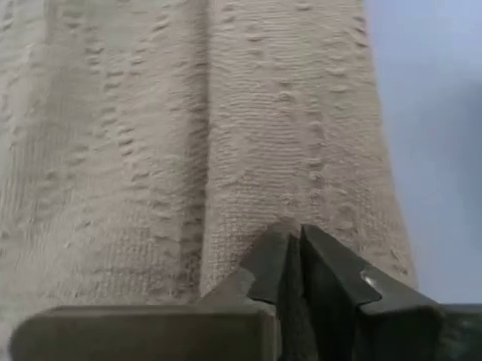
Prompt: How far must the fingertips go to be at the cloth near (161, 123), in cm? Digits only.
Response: 6.9

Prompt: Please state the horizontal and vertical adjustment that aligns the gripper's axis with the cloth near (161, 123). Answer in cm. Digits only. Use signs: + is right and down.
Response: -5.1, -3.4

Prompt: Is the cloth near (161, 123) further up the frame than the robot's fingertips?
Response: yes

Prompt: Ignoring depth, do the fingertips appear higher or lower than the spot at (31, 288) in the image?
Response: higher

